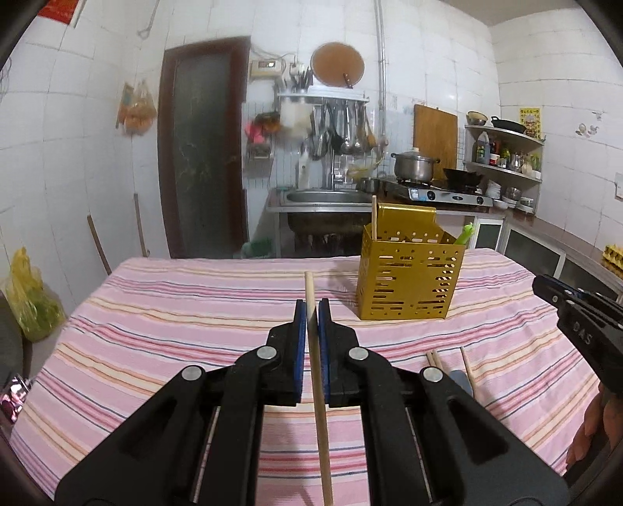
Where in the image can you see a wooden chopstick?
(317, 389)

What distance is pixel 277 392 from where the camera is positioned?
0.061 meters

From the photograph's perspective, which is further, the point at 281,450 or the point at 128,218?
the point at 128,218

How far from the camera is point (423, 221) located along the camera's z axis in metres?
0.370

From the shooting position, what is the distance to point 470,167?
164.8cm

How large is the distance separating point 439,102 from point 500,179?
0.865m

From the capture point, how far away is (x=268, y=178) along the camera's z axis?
60.37 inches

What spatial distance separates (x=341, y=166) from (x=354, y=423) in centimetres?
149.3

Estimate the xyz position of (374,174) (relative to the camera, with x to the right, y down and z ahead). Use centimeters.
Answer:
(43.4, -50.5, 157.2)

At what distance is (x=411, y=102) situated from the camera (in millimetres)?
1432

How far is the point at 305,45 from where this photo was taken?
120.1 centimetres

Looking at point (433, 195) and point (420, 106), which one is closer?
point (433, 195)

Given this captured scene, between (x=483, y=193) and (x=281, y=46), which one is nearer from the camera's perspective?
(x=281, y=46)

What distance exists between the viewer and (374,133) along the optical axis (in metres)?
1.469

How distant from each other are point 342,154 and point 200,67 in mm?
1192

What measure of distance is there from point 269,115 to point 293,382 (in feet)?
4.955

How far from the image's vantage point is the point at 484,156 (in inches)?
56.94

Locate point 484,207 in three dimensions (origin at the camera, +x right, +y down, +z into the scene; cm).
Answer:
(116.0, -27.0, 128.9)
